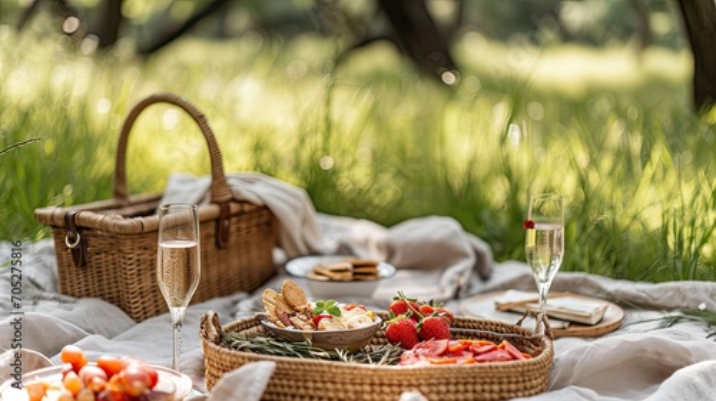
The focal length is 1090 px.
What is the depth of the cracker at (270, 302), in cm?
222.9
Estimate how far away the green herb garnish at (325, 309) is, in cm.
218.4
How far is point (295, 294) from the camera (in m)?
2.260
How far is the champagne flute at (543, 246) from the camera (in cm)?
229.5
